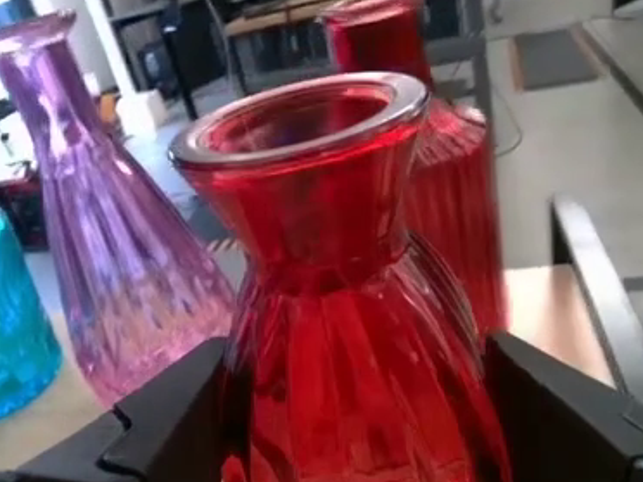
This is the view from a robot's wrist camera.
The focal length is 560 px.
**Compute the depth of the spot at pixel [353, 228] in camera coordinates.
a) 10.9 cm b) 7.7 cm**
b

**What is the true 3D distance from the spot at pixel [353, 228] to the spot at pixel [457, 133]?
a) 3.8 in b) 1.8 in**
a

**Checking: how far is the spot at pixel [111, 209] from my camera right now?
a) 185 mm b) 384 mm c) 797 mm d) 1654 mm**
a

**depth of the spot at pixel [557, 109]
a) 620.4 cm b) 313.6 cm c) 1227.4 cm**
b

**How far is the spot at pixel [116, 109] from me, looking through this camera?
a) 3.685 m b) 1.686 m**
a

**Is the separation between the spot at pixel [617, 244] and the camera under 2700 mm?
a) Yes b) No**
a

